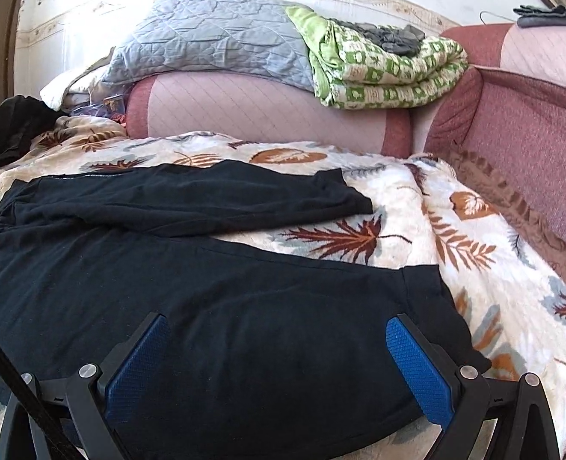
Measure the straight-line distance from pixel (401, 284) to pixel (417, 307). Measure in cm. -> 2.6 cm.
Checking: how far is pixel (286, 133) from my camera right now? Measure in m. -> 0.615 m.
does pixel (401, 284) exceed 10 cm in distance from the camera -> Yes.
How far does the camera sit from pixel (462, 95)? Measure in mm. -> 541 mm.
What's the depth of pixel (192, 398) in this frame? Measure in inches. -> 4.3 in.
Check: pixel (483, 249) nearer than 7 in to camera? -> No.
